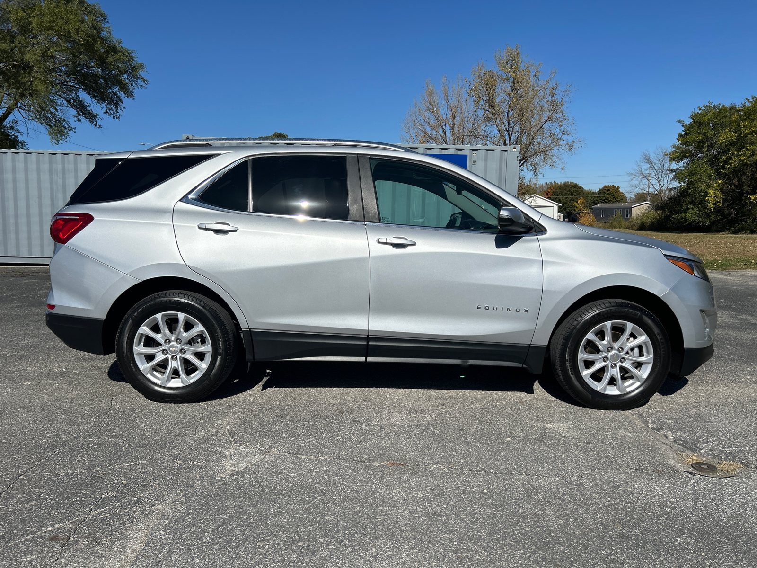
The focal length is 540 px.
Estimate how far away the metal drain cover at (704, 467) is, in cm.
305.3
